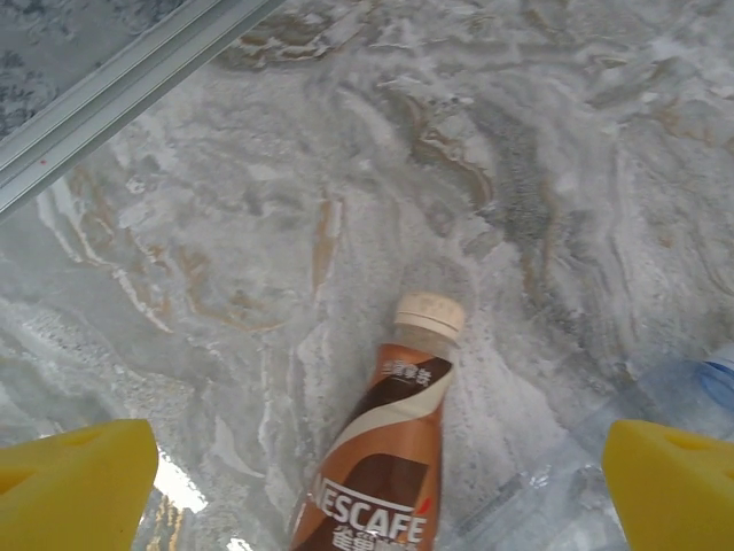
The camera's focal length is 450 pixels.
**Question:** Tell me the distance from the camera to the spot at 371,348. Give it in millimetres. Return JSON.
**Answer:** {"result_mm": 234}

**Question:** Tell me the distance from the camera to the spot at 423,33. Give it in millimetres. Return JSON.
**Answer:** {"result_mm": 253}

**Question:** Let me know the depth of the spot at 392,316. Give it in millimetres. Return JSON.
**Answer:** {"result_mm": 237}

**Question:** What is the depth value of the spot at 615,327? Give it in millimetres. Return JSON.
**Answer:** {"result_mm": 247}

**Question:** Give me the depth of the spot at 532,21. Give it in millimetres. Return JSON.
**Answer:** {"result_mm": 260}

**Question:** Report the point-to-point distance between the spot at 615,327 and the spot at 371,348. Give it in millimetres. Return JSON.
**Answer:** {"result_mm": 136}

